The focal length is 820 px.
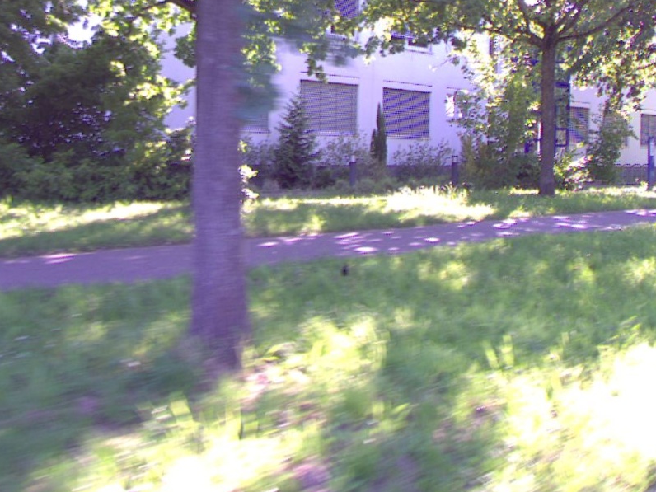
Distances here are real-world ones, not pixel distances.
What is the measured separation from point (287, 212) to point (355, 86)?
15931 mm

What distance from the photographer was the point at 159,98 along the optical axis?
17.5 metres

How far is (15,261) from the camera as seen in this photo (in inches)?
349

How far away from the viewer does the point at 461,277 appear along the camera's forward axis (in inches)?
342

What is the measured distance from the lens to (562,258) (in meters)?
10.2

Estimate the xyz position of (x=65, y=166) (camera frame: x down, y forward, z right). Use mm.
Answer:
(-1558, 16377, -5423)

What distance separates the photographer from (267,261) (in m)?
8.63

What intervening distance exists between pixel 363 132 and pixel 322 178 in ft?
15.4

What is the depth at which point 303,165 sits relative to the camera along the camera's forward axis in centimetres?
2493

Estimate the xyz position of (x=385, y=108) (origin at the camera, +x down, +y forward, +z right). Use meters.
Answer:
(-4.57, 28.26, 1.94)

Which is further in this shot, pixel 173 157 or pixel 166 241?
pixel 173 157

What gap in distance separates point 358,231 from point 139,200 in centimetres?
468

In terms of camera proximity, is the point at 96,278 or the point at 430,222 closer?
the point at 96,278

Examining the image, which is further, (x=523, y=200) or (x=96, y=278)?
(x=523, y=200)

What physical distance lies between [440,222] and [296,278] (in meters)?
7.16

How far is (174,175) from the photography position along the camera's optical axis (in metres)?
17.2

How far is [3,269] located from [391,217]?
7618mm

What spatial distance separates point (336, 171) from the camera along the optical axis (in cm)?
2633

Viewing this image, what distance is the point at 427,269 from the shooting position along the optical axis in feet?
30.4

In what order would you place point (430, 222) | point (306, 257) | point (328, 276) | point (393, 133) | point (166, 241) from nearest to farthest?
point (328, 276)
point (306, 257)
point (166, 241)
point (430, 222)
point (393, 133)

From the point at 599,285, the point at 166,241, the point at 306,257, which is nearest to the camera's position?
the point at 599,285

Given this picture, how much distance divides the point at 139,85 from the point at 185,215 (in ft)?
18.4

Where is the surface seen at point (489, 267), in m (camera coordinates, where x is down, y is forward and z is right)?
(0.21, 9.49, 1.78)
